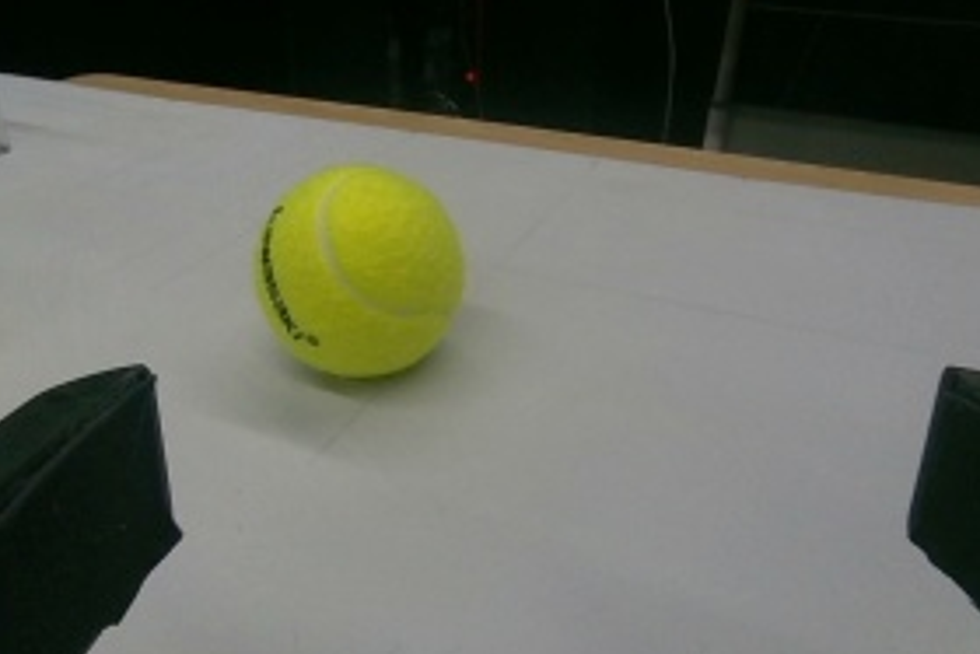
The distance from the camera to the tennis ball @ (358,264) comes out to 8 inches.
